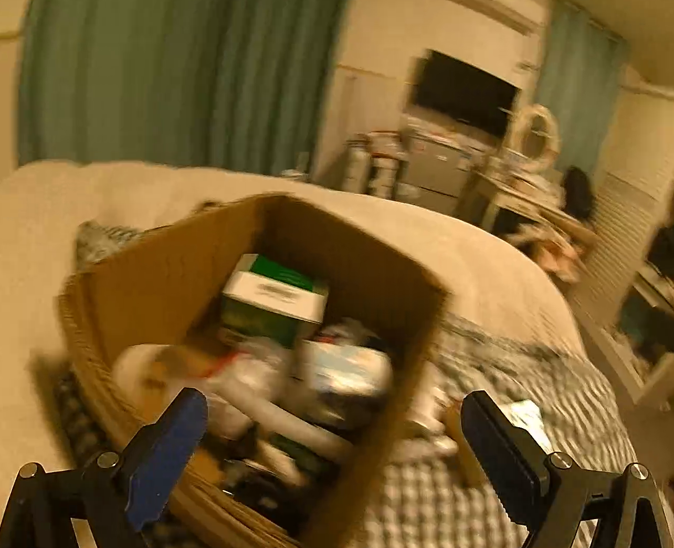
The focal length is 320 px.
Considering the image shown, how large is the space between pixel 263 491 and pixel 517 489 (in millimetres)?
202

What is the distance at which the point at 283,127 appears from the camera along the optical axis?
2.129 meters

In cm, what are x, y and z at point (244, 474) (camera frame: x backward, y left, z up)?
(-20.6, 7.2, -15.2)

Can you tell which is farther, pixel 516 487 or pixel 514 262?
pixel 514 262

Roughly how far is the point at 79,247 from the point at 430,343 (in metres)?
0.490

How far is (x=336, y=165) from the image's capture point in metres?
2.219

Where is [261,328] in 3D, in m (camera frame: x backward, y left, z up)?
(-0.307, 0.074, -0.052)

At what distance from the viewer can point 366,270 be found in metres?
0.339

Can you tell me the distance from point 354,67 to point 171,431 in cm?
232.0

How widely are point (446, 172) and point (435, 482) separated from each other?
190.2 cm

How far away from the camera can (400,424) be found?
174 millimetres

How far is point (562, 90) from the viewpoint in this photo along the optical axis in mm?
1720

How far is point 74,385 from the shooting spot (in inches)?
7.92

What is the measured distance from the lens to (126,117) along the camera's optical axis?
116.0 centimetres

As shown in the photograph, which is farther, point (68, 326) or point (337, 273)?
point (337, 273)

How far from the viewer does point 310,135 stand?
84.92 inches

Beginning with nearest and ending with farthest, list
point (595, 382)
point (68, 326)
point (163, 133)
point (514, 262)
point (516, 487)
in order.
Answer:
point (516, 487), point (68, 326), point (595, 382), point (514, 262), point (163, 133)

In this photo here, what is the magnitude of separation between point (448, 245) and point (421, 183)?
142.9 cm

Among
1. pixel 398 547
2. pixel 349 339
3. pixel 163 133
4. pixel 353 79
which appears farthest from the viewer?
pixel 353 79

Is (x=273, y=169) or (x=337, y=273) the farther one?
(x=273, y=169)

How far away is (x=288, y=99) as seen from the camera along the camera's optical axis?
2.018 m

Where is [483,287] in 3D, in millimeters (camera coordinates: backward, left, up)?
(-532, -259, -20)

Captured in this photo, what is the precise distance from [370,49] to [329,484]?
7.639 feet
